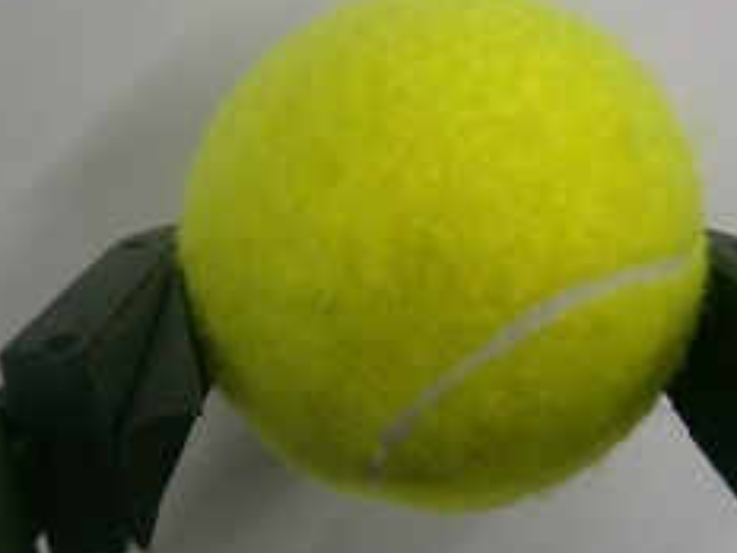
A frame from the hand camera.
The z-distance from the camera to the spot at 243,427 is 13.1 cm.
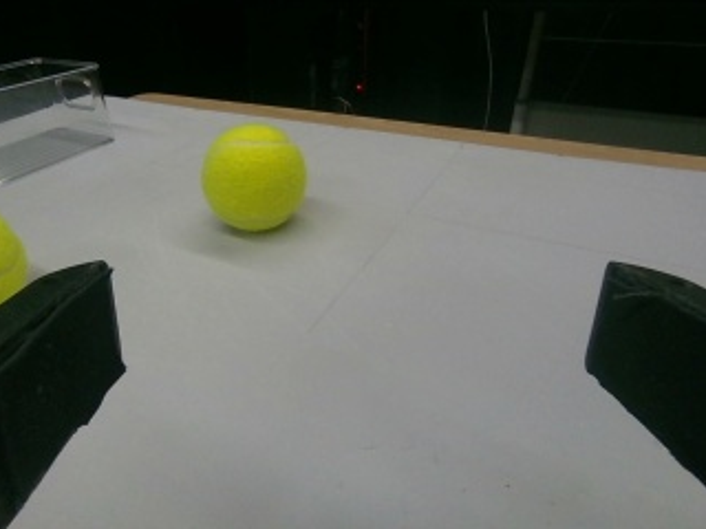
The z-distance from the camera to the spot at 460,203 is 34.4 cm.
